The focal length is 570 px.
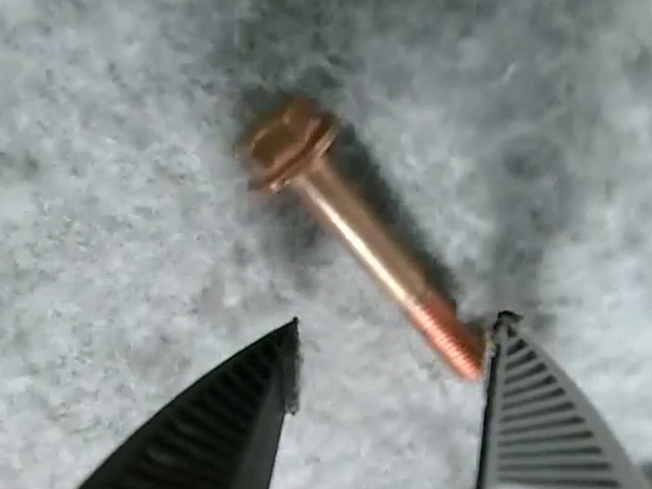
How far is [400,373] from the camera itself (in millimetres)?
137

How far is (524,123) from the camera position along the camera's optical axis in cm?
10.9

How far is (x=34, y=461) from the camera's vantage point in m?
0.162

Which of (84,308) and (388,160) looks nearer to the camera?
(388,160)

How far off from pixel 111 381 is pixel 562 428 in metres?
0.110

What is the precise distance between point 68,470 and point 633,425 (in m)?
0.153

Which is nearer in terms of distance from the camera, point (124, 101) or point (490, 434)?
point (490, 434)

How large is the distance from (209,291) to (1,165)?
0.170 ft

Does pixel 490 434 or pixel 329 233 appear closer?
pixel 490 434

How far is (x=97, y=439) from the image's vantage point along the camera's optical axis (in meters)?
0.156

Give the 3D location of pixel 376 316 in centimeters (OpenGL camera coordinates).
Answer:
(1.2, -1.7, -13.1)

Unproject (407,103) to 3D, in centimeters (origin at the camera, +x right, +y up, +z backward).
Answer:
(1.6, 2.7, -10.9)

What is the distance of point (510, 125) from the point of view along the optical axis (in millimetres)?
110

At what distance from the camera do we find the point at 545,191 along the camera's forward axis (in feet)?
0.376

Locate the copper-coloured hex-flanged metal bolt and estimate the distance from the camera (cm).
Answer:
(353, 228), 11.5 cm

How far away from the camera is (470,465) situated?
0.148m

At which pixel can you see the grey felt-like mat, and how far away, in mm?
[65,145], 119 mm

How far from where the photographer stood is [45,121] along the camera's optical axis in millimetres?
117

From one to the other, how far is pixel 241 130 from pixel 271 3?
0.95 inches
